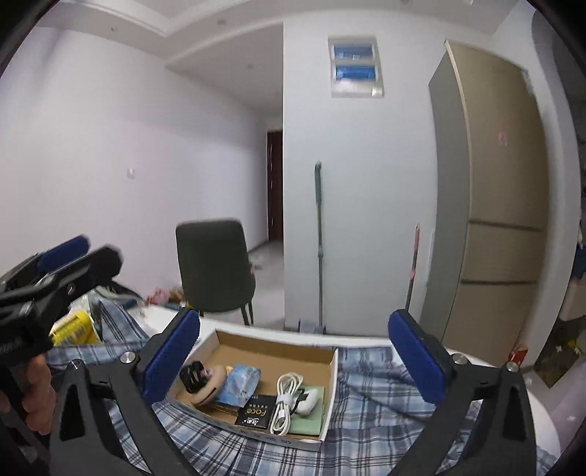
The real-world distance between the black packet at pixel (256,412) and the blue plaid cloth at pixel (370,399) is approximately 175 mm.
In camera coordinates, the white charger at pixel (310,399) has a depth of 247 mm.
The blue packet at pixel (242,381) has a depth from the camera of 277 mm.
